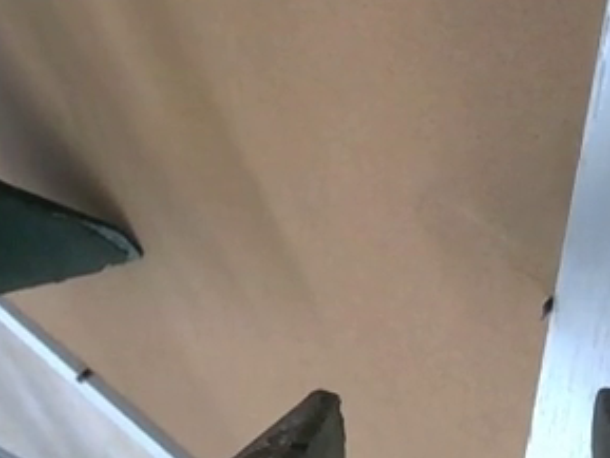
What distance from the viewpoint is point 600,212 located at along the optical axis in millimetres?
133

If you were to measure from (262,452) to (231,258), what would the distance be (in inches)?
5.59

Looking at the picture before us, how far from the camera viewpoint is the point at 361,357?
9.06 inches

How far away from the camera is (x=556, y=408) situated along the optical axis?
16.9 cm

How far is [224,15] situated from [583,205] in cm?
9.4

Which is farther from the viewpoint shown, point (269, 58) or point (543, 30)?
point (269, 58)

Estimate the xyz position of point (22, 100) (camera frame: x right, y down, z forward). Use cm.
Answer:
(-8.4, -3.9, 30.5)

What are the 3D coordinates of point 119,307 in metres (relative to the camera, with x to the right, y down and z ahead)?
(-0.064, 0.028, 0.345)

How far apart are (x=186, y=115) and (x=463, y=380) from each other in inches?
3.63

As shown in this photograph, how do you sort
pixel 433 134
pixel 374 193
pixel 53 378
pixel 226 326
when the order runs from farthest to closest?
1. pixel 53 378
2. pixel 226 326
3. pixel 374 193
4. pixel 433 134

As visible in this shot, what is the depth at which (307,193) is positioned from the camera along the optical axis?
209 millimetres

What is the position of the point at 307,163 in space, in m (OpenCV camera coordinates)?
(0.001, -0.014, 0.203)

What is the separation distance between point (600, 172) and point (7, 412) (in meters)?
0.686

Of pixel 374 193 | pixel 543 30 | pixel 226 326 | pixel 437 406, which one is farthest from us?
pixel 226 326

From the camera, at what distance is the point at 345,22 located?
0.554 feet

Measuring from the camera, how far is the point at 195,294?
28.8 centimetres

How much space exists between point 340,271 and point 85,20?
91 millimetres

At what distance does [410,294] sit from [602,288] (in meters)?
0.064

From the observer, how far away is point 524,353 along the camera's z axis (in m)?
0.179

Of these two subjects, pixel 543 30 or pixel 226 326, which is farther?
pixel 226 326

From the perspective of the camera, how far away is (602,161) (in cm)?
12.8

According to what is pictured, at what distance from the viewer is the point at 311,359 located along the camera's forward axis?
0.830 ft

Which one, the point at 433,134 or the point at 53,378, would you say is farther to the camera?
the point at 53,378
